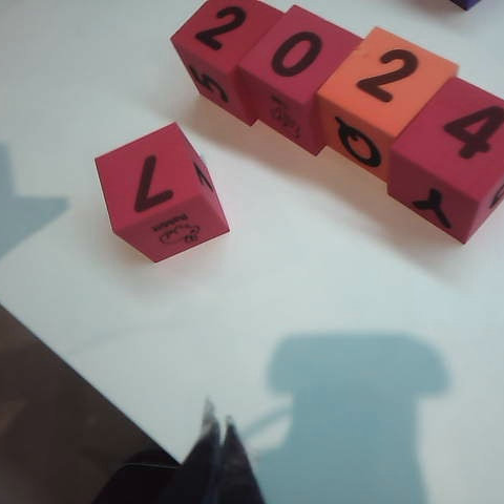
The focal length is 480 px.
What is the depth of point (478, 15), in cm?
30.5
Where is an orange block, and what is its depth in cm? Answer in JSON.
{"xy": [386, 81], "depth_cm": 24.2}
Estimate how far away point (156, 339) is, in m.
0.27
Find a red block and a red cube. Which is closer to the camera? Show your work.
Red block: at (165, 209), depth ≈ 24.5 cm
Red cube: at (225, 28), depth ≈ 28.0 cm
Compare the depths: 24.5 < 28.0
Closer to the camera: red block
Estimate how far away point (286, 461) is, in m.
0.23
